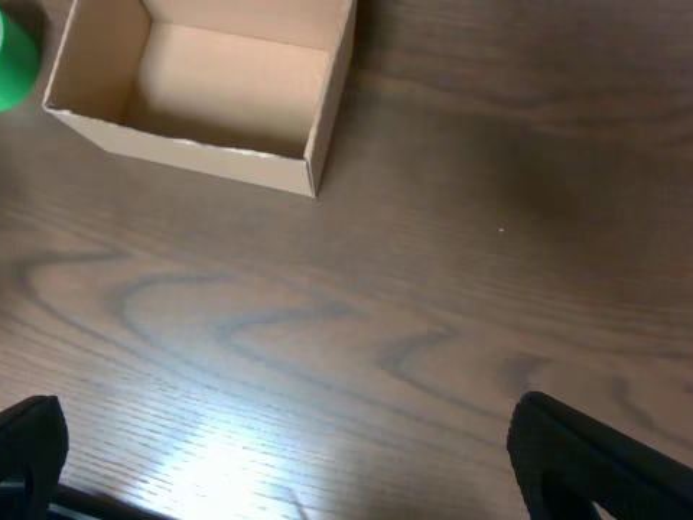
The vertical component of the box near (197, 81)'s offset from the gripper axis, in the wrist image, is 1.6 inches up.
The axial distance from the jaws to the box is 14.8 inches.
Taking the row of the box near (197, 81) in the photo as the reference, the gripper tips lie below it.
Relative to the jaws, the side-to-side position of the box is 3.2 inches left.
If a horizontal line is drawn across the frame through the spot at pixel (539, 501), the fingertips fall above it.
